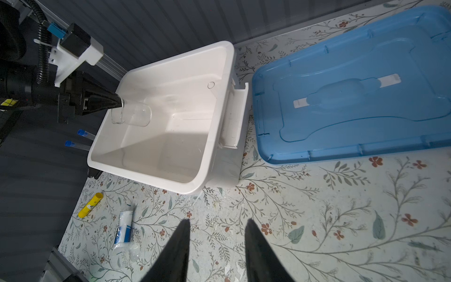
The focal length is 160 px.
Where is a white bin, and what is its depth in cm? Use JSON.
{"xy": [180, 155], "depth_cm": 44.9}
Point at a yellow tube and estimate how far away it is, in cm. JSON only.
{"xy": [97, 197], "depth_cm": 55.0}
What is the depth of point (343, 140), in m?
0.28
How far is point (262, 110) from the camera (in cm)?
37.3
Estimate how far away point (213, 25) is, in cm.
49.7
